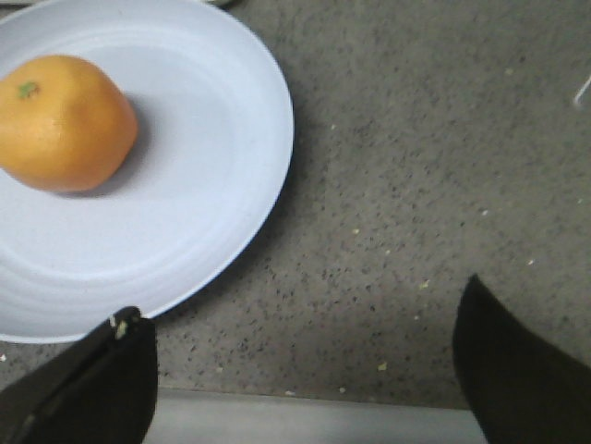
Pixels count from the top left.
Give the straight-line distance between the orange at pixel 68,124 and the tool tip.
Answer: about 168 millimeters
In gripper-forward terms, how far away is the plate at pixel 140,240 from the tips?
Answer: about 133 millimeters
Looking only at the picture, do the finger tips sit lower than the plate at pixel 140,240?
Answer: yes
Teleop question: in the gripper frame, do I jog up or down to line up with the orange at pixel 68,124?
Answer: up
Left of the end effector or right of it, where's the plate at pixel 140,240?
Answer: left
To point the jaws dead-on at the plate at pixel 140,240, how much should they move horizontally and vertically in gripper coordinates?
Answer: 88 millimeters to the left, 33 millimeters down
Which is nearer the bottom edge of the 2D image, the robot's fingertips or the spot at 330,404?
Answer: the spot at 330,404
